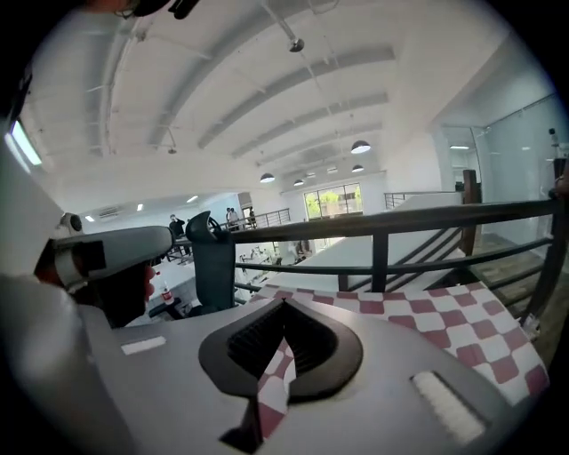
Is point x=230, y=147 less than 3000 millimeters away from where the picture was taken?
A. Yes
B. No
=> B
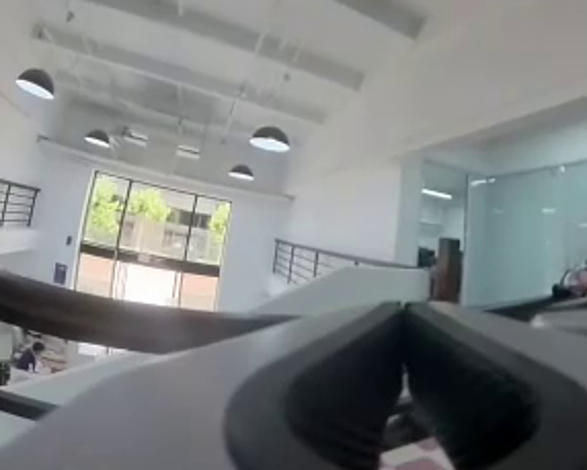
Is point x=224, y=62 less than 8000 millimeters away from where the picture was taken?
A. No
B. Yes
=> B
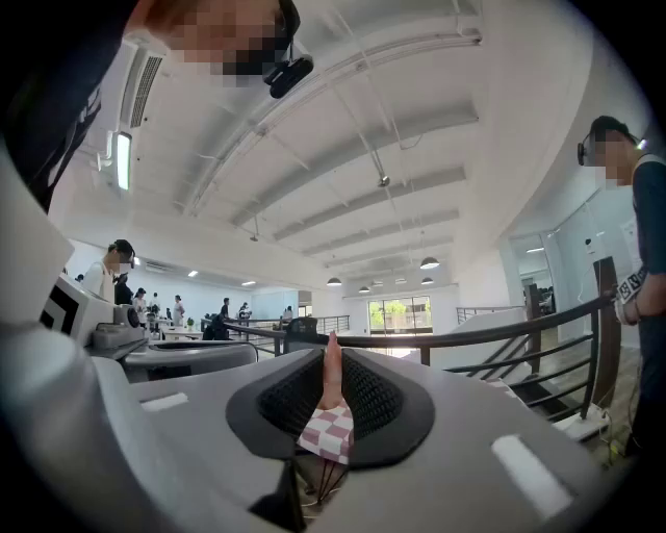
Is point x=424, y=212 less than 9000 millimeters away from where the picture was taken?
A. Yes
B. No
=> A
